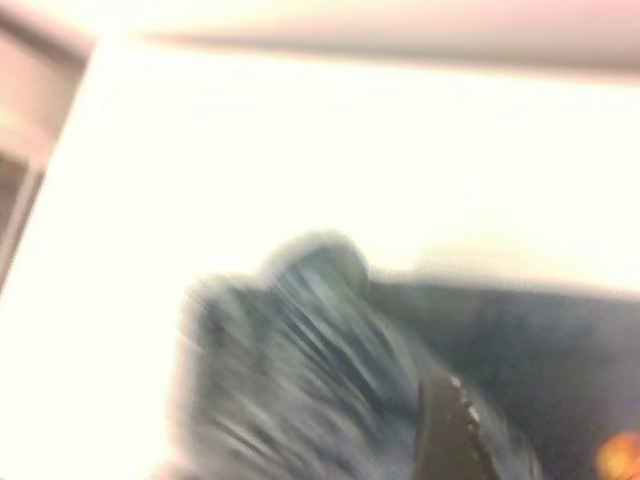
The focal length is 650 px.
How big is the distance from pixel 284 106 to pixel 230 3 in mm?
98

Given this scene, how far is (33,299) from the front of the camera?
0.795 metres

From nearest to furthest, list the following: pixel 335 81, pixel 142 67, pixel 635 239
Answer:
pixel 635 239 < pixel 335 81 < pixel 142 67

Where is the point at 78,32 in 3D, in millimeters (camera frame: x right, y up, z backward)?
(-290, 249, -789)

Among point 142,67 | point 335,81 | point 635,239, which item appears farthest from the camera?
point 142,67

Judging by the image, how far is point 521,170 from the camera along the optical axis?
0.425m

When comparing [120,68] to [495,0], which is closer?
[495,0]

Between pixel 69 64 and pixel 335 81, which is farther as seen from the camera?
pixel 69 64

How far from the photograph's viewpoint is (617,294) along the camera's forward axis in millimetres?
364

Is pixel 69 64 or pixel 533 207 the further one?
pixel 69 64

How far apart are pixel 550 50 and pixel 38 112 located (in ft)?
2.147

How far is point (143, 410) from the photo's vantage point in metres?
0.611

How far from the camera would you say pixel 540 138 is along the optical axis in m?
0.421

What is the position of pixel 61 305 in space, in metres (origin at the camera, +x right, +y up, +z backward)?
(-0.297, -0.075, -0.751)

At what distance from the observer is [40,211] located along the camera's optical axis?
83.9 centimetres

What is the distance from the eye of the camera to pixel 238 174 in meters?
0.604

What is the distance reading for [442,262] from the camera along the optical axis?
0.443 meters

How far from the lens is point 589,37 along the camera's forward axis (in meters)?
0.438

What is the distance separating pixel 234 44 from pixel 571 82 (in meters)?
0.362

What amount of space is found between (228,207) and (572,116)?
0.312 metres

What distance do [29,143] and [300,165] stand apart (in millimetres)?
473

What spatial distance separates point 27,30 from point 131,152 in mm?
261

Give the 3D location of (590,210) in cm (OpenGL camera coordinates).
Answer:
(16.1, 1.7, -39.0)
